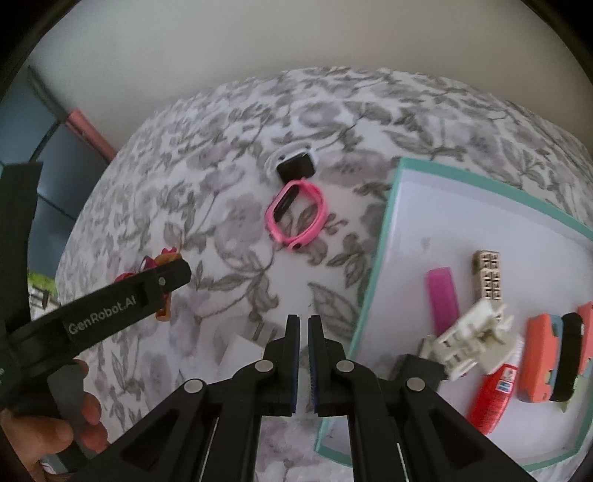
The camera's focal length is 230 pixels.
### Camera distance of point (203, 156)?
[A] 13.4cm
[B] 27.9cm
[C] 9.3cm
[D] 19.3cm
[B] 27.9cm

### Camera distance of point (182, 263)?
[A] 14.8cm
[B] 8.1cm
[A] 14.8cm

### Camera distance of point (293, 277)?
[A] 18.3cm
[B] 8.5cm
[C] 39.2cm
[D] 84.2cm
[A] 18.3cm

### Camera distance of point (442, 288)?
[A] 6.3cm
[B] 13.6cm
[B] 13.6cm

